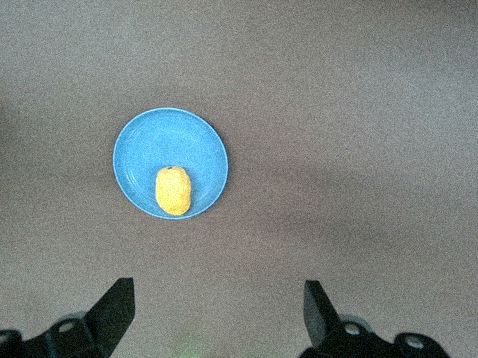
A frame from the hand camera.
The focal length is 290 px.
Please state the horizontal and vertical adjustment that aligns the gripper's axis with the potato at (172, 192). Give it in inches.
3.9 in left and 0.1 in up, then it's aligned.
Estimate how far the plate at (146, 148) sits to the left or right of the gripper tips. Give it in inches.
Probably 6.0 in left.
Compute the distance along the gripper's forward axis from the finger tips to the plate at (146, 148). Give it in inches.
Roughly 14.1 in.
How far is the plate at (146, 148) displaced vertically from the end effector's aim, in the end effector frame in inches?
Looks like 2.9 in up.
